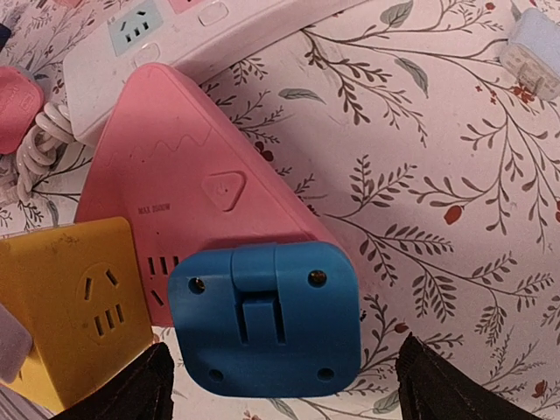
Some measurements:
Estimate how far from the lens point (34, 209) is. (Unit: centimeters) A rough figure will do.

17 centimeters

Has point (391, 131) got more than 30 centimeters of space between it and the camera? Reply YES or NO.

NO

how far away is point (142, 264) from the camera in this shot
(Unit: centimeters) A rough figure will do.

12 centimeters

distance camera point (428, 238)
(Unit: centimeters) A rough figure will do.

13 centimeters

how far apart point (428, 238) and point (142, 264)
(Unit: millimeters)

130 millimeters

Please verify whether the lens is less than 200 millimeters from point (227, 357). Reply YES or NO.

YES

